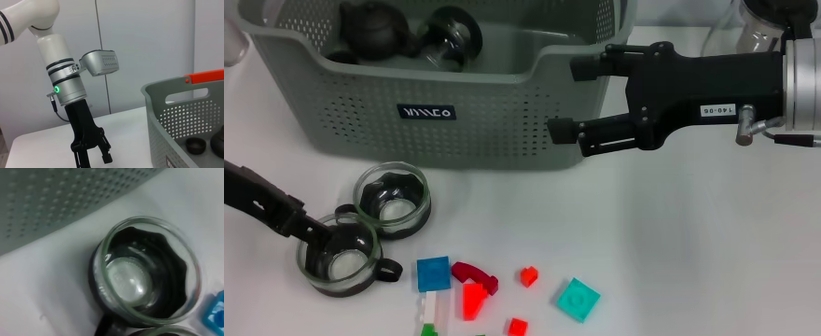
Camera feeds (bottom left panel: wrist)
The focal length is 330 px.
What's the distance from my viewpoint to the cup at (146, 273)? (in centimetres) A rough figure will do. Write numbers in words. twenty-seven centimetres
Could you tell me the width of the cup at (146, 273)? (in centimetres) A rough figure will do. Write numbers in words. eight centimetres
